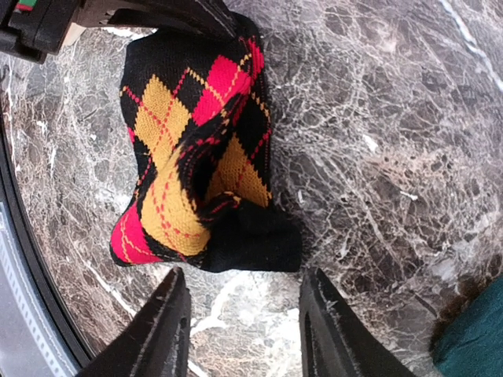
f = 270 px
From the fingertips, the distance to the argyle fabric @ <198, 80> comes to ten centimetres.
